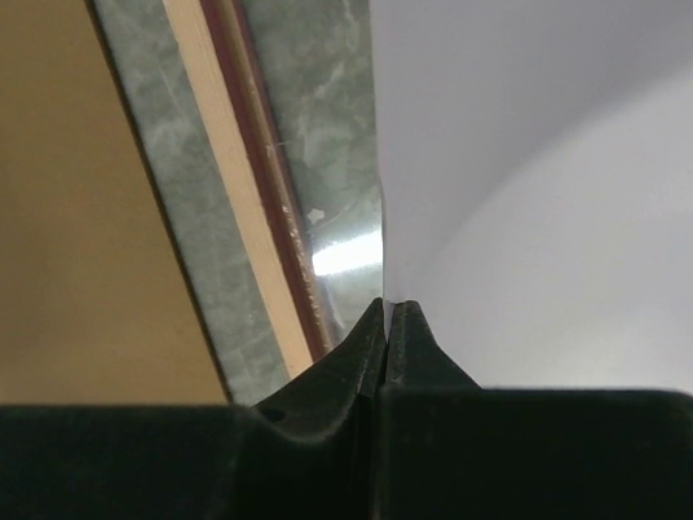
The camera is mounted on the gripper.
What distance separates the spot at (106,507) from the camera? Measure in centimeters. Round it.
~3 cm

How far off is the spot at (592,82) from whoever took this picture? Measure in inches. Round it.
~8 in

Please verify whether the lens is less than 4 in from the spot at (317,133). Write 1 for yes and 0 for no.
0

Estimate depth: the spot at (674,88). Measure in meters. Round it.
~0.18 m

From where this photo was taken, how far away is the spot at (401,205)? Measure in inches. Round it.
~10 in

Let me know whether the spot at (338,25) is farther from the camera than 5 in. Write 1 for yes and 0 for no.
1

